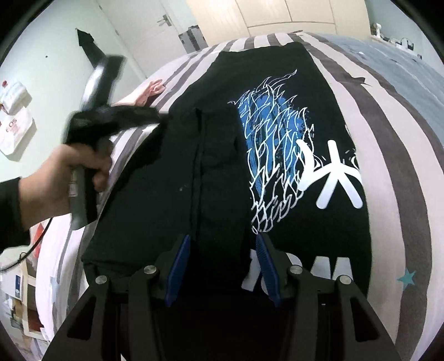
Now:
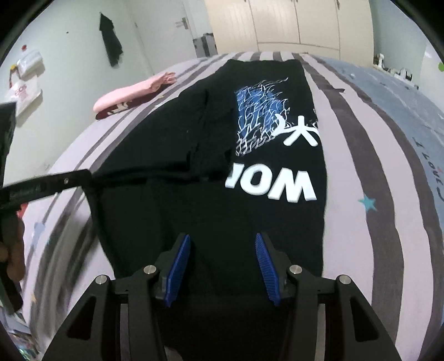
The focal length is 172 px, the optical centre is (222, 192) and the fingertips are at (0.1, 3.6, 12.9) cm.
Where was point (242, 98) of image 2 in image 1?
[246, 112]
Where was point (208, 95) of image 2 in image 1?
[201, 118]
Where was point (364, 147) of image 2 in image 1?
[409, 181]
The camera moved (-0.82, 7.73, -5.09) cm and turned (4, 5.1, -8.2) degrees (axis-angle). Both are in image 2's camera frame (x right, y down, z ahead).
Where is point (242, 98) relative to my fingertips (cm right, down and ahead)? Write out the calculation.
In image 1: (246, 112)
Lens distortion: too large to triangulate
Depth ≈ 25.7 cm
Right of the camera ≈ 3.4 cm
Down from the camera ≈ -15.7 cm
Offset = (right, down, depth) - fingertips = (3.4, -15.7, 25.7) - (0.1, 3.6, 12.9) = (3.3, -19.3, 12.8) cm
Between the fingers? no
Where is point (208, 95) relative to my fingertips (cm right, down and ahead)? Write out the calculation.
In image 1: (201, 118)
Lens distortion: too large to triangulate
Depth ≈ 26.2 cm
Right of the camera ≈ -2.5 cm
Down from the camera ≈ -16.6 cm
Offset = (right, down, depth) - fingertips = (-2.5, -16.6, 26.2) - (0.1, 3.6, 12.9) = (-2.6, -20.2, 13.3) cm
Between the fingers? no
